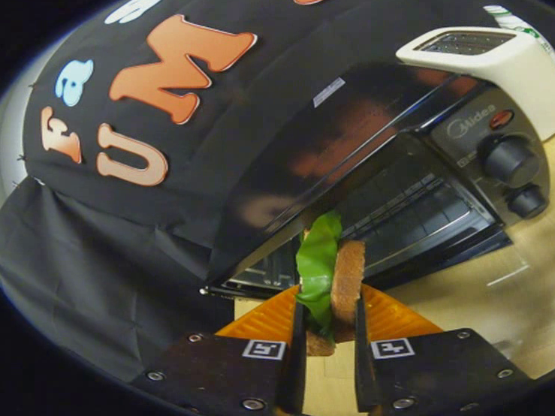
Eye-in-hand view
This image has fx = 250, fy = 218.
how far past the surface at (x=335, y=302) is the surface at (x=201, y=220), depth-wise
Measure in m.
0.949
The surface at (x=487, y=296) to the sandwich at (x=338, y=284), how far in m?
0.160
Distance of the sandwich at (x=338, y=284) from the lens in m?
0.115
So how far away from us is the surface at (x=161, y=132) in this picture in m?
0.667
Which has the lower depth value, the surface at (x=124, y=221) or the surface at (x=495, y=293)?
surface at (x=495, y=293)
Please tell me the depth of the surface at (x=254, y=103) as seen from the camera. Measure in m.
0.588
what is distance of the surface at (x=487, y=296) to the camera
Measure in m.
0.144
